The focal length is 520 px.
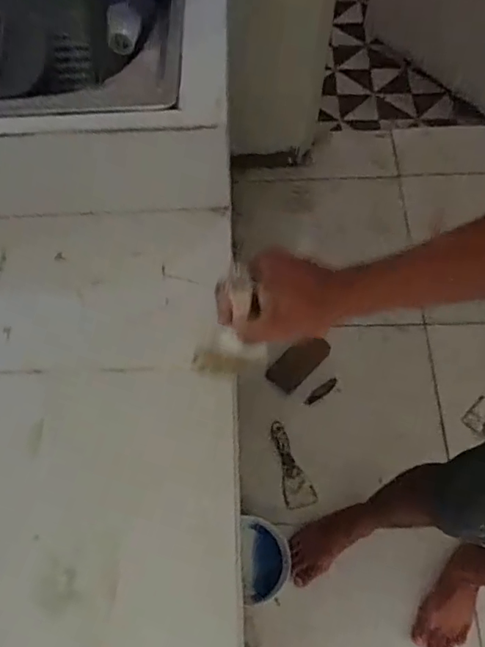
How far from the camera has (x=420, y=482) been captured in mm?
827

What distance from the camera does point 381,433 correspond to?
4.035 ft

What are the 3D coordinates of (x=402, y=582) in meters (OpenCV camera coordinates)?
(0.333, 0.541, 1.066)

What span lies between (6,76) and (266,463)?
90.5 centimetres

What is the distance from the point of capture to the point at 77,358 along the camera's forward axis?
0.628 metres

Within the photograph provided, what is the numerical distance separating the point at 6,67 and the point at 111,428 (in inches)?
17.16

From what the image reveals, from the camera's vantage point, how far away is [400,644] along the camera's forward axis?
103.7cm

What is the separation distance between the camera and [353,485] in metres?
1.185

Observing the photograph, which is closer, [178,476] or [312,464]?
[178,476]

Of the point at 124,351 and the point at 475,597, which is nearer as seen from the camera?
the point at 124,351

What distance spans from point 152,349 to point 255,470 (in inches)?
24.65

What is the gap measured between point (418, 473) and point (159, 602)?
0.480m

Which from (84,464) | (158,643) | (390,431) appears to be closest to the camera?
(158,643)

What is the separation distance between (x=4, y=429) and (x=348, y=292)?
0.413 m

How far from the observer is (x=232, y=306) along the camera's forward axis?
477 millimetres

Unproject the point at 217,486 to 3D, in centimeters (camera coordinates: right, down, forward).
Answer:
(-3.2, 20.6, 63.8)

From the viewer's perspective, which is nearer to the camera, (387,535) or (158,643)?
(158,643)

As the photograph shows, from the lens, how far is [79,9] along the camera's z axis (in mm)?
600

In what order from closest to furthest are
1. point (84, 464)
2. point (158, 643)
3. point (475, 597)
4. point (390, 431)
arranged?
point (158, 643) → point (84, 464) → point (475, 597) → point (390, 431)

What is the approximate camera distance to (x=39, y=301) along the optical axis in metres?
0.621

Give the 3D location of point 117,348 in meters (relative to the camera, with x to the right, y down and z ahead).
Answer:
(-0.156, 0.032, 0.640)

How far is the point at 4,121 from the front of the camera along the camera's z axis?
542 millimetres

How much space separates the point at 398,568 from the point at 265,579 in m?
0.279
